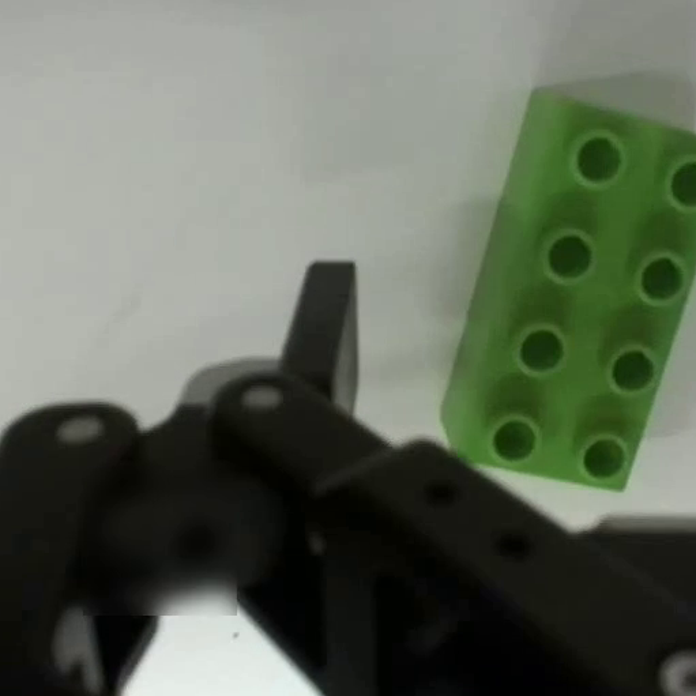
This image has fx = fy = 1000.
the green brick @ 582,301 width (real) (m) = 0.038
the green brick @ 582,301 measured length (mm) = 68
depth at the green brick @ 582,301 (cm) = 18.0
